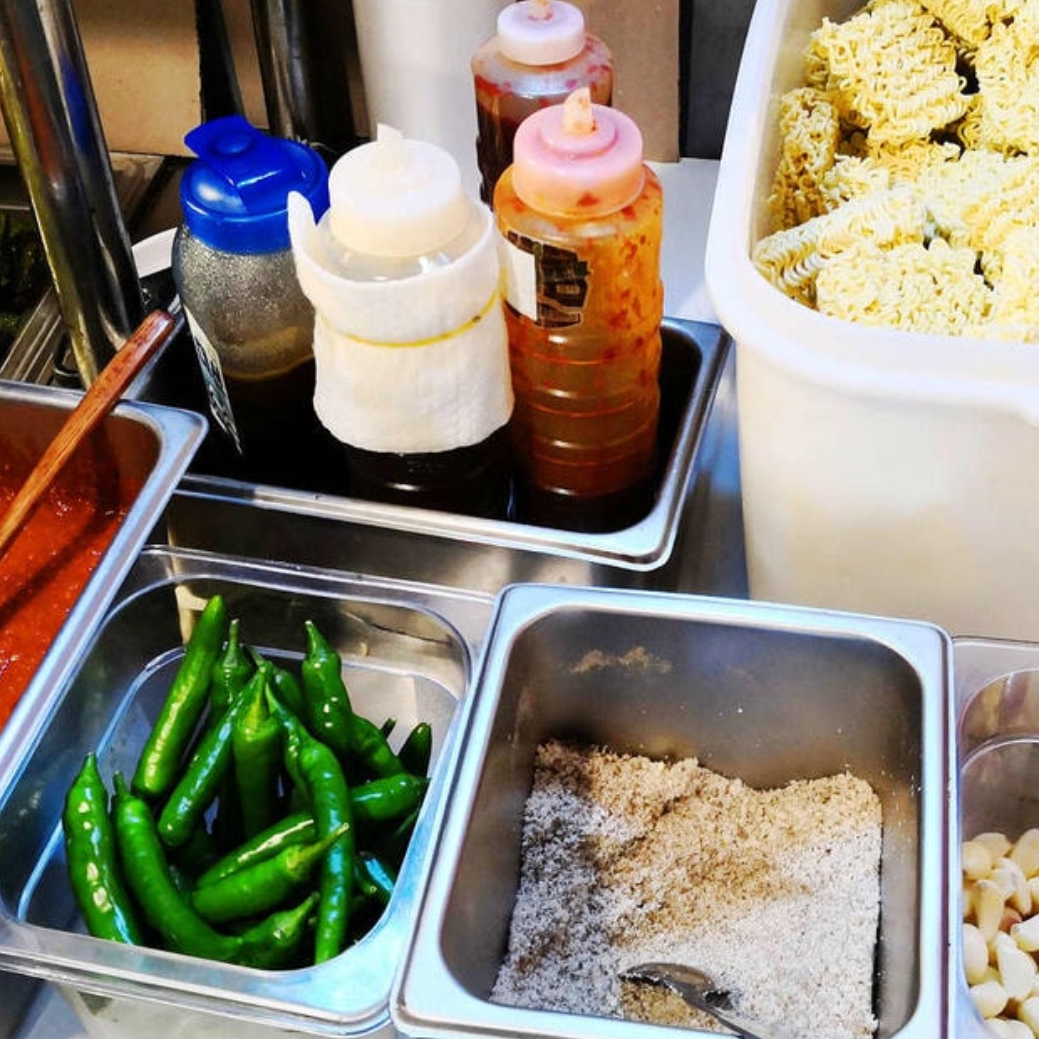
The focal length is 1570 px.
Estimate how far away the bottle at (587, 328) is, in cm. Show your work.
Opposite edges: (579, 89), (576, 504)
Real size ~ 18.6 cm
Size in pixels = sqrt((579 - 576)**2 + (504 - 89)**2) = 415 px
Distance from the camera = focal length * real size / size in pixels = 1570 * 18.6 / 415 = 70.4 cm
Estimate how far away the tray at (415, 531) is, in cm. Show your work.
Opposite edges: (165, 532), (730, 351)
Real size ~ 28.8 cm
Size in pixels = sqrt((730 - 165)**2 + (532 - 351)**2) = 593 px
Distance from the camera = focal length * real size / size in pixels = 1570 * 28.8 / 593 = 76.2 cm
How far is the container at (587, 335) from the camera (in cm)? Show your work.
Opposite edges: (579, 90), (576, 523)
Real size ~ 19.5 cm
Size in pixels = sqrt((579 - 576)**2 + (523 - 90)**2) = 433 px
Distance from the camera = focal length * real size / size in pixels = 1570 * 19.5 / 433 = 70.7 cm
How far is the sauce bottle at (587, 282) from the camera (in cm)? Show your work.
Opposite edges: (582, 89), (579, 526)
Real size ~ 19.6 cm
Size in pixels = sqrt((582 - 579)**2 + (526 - 89)**2) = 437 px
Distance from the camera = focal length * real size / size in pixels = 1570 * 19.6 / 437 = 70.4 cm
